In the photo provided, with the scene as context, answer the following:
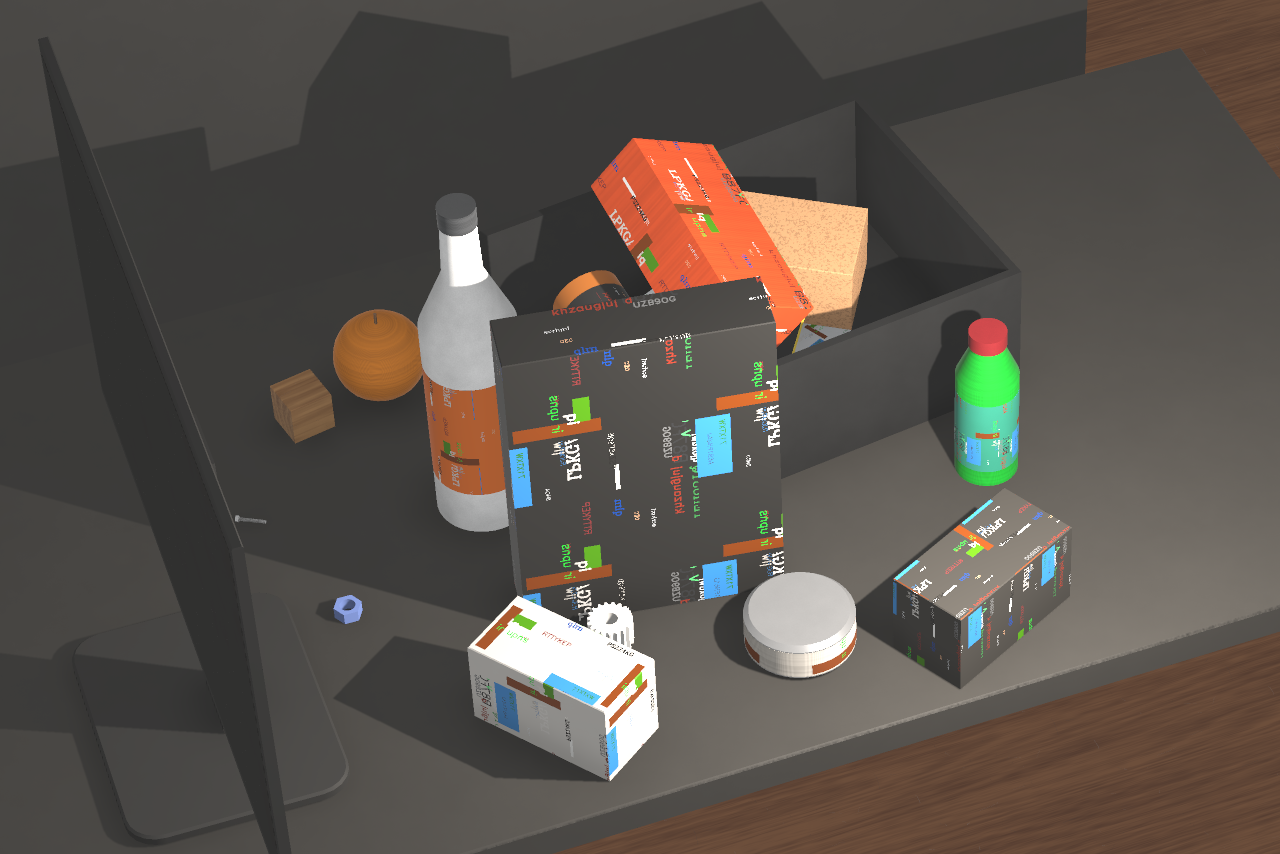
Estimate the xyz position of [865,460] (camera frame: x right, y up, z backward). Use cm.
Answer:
(17.8, -2.6, -334.7)

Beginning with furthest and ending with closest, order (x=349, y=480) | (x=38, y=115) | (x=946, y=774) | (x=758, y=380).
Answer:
1. (x=946, y=774)
2. (x=38, y=115)
3. (x=349, y=480)
4. (x=758, y=380)

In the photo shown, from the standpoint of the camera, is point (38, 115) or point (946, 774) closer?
point (38, 115)

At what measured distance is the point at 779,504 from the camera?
10.464 ft

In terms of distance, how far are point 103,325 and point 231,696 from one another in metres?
0.365

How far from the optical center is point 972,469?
3.312 metres

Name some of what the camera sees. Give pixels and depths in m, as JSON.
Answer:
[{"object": "cube", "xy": [302, 406], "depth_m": 3.371}, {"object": "box", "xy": [563, 687], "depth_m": 3.080}]

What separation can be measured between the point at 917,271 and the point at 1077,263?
13.4cm

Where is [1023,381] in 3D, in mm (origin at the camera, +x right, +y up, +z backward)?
(308, 37, -3406)

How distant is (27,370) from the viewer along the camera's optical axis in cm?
347.1

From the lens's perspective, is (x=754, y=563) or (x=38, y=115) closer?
(x=754, y=563)

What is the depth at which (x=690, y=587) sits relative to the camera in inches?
127.21

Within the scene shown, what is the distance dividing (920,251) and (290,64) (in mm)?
586

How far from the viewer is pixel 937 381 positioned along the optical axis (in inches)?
132.03

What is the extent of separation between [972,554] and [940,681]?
99 mm

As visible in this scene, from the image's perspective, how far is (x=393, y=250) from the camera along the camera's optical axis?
3832 mm

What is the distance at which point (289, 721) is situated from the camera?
10.359 ft

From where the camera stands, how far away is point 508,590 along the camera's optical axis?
128.38 inches
